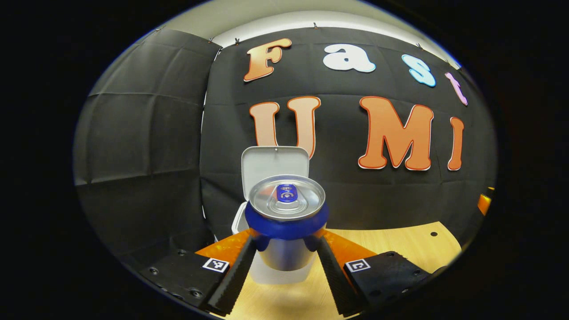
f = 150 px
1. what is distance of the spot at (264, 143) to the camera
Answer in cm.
I'd estimate 66.1 cm.
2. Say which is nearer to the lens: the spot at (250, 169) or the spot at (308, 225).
The spot at (308, 225), by the look of it.
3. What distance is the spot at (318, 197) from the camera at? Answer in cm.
The depth is 10.1 cm.
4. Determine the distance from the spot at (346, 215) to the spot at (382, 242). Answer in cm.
Straight line: 27.8 cm.
